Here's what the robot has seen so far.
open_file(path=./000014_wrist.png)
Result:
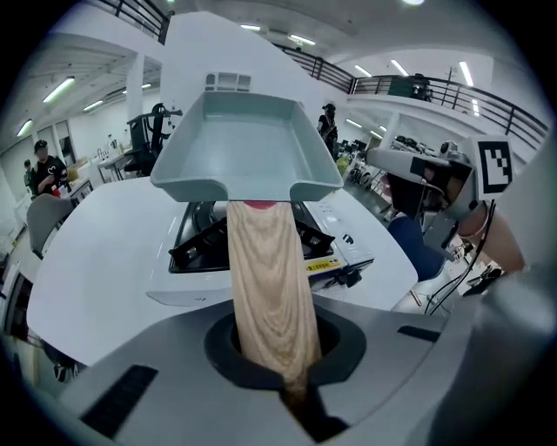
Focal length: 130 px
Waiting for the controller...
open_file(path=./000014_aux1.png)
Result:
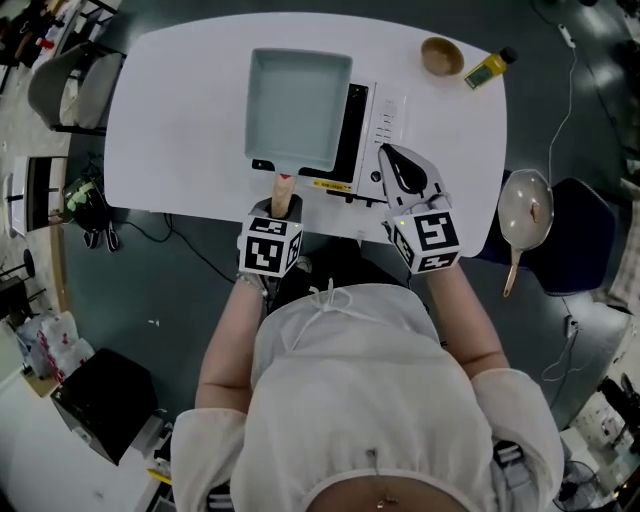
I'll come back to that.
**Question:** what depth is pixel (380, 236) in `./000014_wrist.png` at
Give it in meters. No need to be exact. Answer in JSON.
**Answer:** {"estimate_m": 0.38}

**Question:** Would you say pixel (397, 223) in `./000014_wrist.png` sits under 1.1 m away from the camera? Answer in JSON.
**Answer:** {"estimate": true}

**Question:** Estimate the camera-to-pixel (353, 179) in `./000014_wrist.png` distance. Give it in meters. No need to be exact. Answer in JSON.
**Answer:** {"estimate_m": 3.22}

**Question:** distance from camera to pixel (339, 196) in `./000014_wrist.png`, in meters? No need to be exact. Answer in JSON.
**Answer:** {"estimate_m": 0.53}

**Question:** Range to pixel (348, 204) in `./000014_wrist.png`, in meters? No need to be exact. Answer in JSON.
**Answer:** {"estimate_m": 0.49}

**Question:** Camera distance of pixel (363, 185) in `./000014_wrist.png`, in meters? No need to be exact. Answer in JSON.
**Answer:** {"estimate_m": 3.09}

